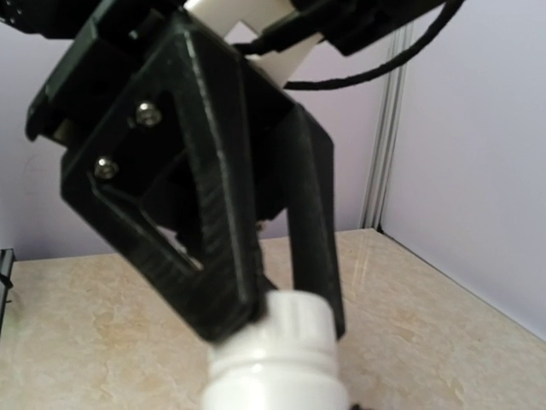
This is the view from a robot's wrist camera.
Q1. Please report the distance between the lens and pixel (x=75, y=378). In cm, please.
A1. 43.1 centimeters

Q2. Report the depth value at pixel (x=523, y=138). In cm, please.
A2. 63.2 centimeters

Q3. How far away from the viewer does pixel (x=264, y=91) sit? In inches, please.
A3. 5.5 inches

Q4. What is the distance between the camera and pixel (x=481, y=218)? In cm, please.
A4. 72.0 centimeters

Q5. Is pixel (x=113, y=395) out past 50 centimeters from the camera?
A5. no

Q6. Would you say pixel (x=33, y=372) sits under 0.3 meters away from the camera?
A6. no

